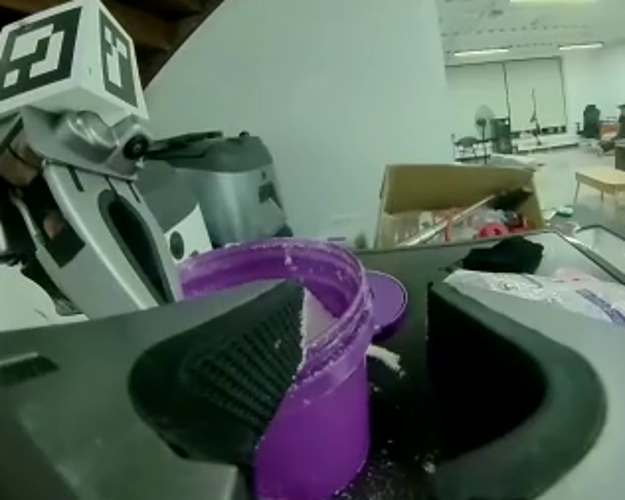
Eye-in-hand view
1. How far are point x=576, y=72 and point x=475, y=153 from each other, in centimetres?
~214 cm
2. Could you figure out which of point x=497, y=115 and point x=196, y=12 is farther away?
point x=497, y=115
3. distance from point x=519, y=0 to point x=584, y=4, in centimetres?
~122 cm
